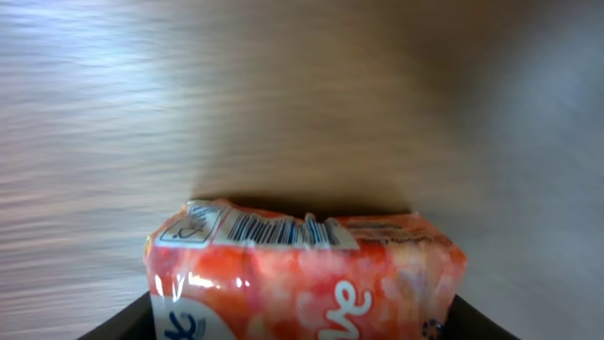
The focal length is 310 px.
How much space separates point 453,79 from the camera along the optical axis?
0.252 ft

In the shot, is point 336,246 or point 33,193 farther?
point 33,193

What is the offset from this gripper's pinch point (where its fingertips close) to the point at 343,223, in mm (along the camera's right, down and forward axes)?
(12, -20, -15)

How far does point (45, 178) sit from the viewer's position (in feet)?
0.284

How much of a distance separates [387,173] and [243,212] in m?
0.041

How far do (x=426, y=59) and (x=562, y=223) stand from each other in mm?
66

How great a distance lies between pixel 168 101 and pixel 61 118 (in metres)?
0.030

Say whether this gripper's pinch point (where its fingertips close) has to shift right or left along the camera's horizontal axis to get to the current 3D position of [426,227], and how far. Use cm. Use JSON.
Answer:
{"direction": "right", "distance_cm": 3.3}

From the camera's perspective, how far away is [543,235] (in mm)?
92

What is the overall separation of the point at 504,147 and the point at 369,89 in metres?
0.041

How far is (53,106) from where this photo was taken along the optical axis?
8.0 cm

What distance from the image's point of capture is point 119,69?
0.076 meters

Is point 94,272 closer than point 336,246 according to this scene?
No

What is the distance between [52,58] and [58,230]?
51 mm

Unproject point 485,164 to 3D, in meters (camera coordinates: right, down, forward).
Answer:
(0.051, -0.002, 0.085)

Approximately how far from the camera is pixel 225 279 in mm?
62

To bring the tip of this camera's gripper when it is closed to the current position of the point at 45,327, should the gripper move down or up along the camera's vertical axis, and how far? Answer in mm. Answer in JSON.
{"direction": "down", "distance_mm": 21}

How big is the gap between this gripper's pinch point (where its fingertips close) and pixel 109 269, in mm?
61

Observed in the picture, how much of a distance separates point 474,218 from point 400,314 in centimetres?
4.4

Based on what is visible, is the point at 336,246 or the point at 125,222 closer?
the point at 336,246

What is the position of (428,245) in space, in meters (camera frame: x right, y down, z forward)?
(0.027, 0.016, 0.065)

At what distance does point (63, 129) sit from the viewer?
82 millimetres

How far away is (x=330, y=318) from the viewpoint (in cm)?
6.2

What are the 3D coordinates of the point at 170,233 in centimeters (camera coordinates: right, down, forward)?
(-2.9, 1.4, 6.7)

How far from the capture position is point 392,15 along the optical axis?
7.2 cm
